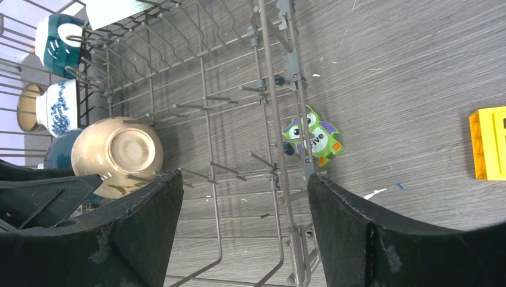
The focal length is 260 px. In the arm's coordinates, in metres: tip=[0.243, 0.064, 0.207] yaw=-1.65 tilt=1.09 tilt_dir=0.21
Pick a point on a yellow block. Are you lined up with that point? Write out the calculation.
Yellow block: at (490, 143)
Where the gripper would land, going straight down: (323, 181)
Error right in the image: about 0.153 m
Error up in the image: about 0.030 m
Image right, in the arm's axes = (cos(yaw), sin(yaw)) = (cos(-1.65), sin(-1.65)) = (-0.079, -0.997)
Image up, in the arm's axes = (-sin(yaw), cos(yaw)) = (0.997, -0.079)
Move = error right * image right + error up * image up = 0.153 * (-0.079, -0.997) + 0.030 * (0.997, -0.079) = (0.018, -0.155) m
Goal = tip + move = (0.243, 0.064) + (0.018, -0.155) = (0.261, -0.091) m
Length of the move = sqrt(0.018^2 + (-0.155)^2) = 0.156 m
Lined up (within 0.02 m)? 0.156 >= 0.02, so no
